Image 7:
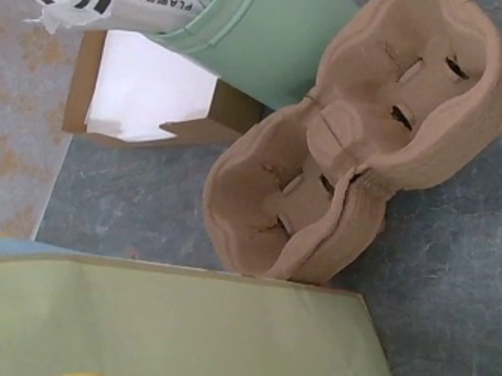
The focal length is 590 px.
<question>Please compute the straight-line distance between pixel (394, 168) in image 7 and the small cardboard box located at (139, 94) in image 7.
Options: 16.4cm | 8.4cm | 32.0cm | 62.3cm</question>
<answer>32.0cm</answer>
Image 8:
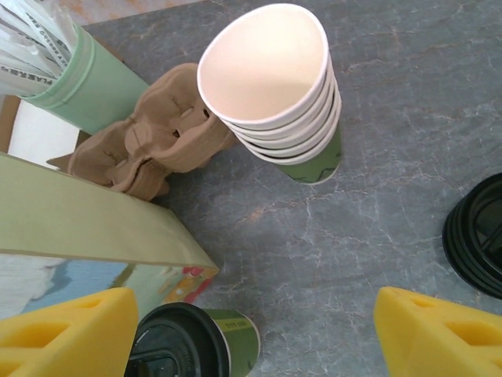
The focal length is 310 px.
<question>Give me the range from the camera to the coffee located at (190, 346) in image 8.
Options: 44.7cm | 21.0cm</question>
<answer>21.0cm</answer>
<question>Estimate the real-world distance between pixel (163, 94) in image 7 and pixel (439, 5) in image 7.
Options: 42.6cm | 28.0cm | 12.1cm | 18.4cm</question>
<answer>28.0cm</answer>
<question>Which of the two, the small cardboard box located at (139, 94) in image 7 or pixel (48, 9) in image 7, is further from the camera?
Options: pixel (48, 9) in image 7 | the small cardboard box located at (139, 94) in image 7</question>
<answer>the small cardboard box located at (139, 94) in image 7</answer>
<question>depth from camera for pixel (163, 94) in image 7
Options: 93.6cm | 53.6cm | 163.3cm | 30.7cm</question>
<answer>53.6cm</answer>
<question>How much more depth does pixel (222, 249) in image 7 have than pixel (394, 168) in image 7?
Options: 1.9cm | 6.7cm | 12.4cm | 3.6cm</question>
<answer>6.7cm</answer>
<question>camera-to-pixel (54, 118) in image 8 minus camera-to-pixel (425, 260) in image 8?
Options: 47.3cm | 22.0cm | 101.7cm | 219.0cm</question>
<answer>22.0cm</answer>
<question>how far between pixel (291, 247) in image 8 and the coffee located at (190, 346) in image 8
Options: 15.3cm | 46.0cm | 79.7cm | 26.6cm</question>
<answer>15.3cm</answer>
